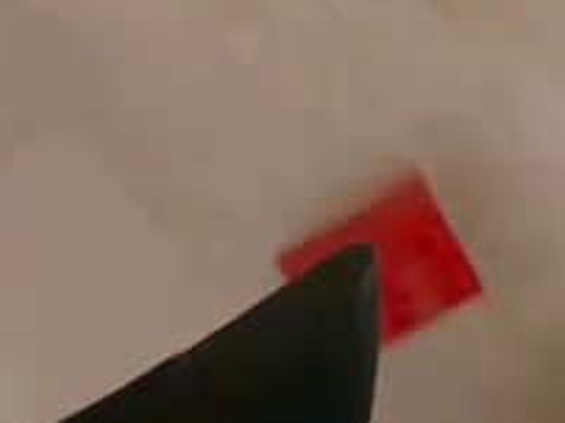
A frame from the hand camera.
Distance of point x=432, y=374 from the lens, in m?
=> 0.28 m
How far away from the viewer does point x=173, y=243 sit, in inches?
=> 10 in
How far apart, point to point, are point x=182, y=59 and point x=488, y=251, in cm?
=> 10 cm
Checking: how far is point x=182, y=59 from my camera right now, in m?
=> 0.24 m
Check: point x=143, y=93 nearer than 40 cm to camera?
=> yes
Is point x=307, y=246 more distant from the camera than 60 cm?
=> no
